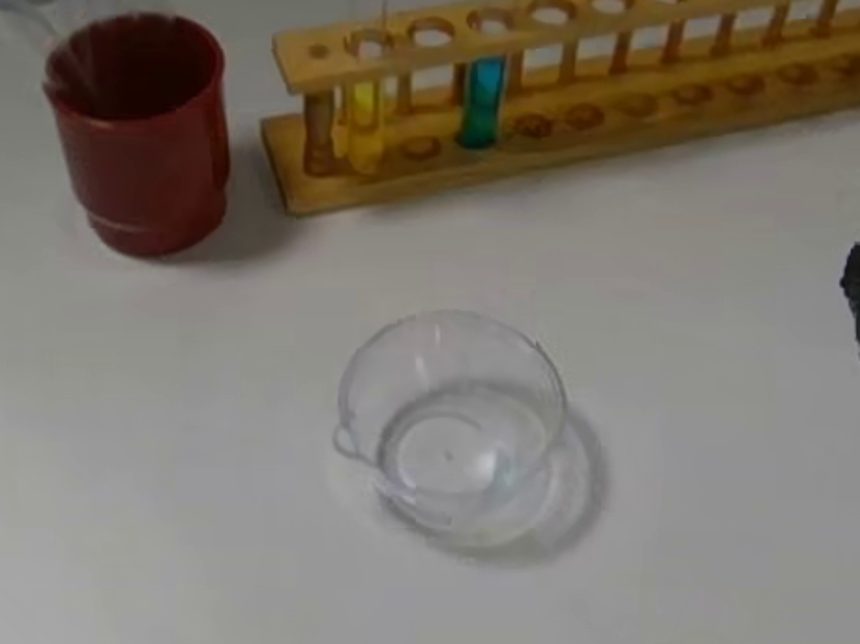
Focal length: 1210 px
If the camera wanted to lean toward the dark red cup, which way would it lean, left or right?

Left.

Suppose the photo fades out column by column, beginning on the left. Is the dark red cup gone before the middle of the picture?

Yes.

